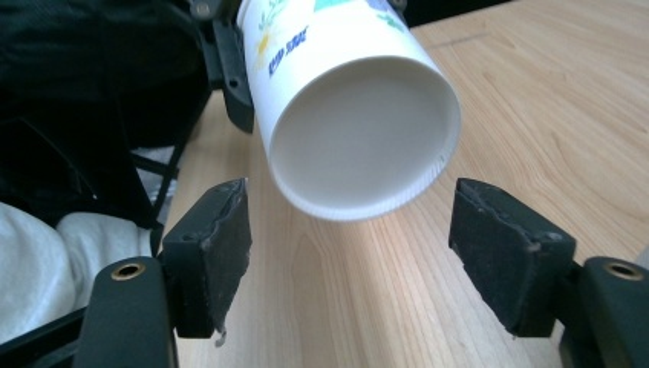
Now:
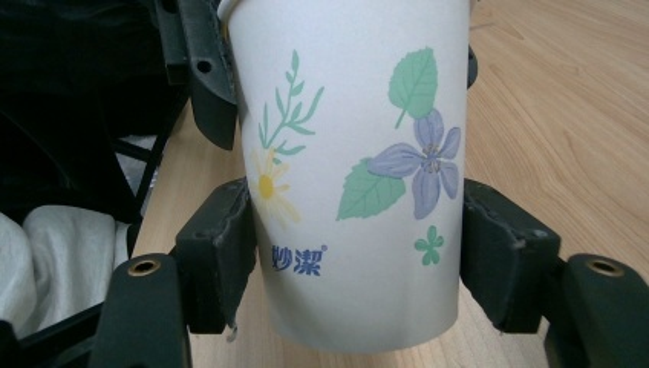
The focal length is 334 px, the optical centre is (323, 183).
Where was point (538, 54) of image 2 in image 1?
[528, 61]
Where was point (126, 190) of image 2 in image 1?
[144, 199]
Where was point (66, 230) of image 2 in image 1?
[95, 235]
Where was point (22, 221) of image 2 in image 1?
[56, 227]
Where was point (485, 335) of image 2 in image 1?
[481, 315]
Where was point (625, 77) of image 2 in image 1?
[608, 81]
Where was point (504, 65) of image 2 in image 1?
[497, 72]
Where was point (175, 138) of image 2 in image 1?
[193, 146]
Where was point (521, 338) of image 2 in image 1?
hidden
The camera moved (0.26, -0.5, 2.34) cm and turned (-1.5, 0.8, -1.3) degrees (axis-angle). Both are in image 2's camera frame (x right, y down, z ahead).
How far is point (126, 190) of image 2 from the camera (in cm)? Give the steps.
In image 1: (144, 199)
Lens distortion: small
Corrected for the turn = (144, 199) rotated by (1.5, -0.8, 1.3) degrees = (138, 186)
Disparity in x = 138 - 126 = 12 px
Pixels from centre = 138 - 323 = -185 px
Depth = (focal length × move right - pixels from centre × move ahead) / disparity = (334 × 0.26 - (-185) × 2.34) / 12 = (86.84 - (-432.9)) / 12 = 519.74 / 12 = 43.3 cm
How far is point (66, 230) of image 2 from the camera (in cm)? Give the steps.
In image 1: (95, 235)
Lens distortion: small
Corrected for the turn = (95, 235) rotated by (1.5, -0.8, 1.3) degrees = (88, 221)
Disparity in x = 88 - 66 = 22 px
Pixels from centre = 88 - 323 = -235 px
Depth = (focal length × move right - pixels from centre × move ahead) / disparity = (334 × 0.26 - (-235) × 2.34) / 22 = (86.84 - (-549.9)) / 22 = 636.74 / 22 = 28.9 cm
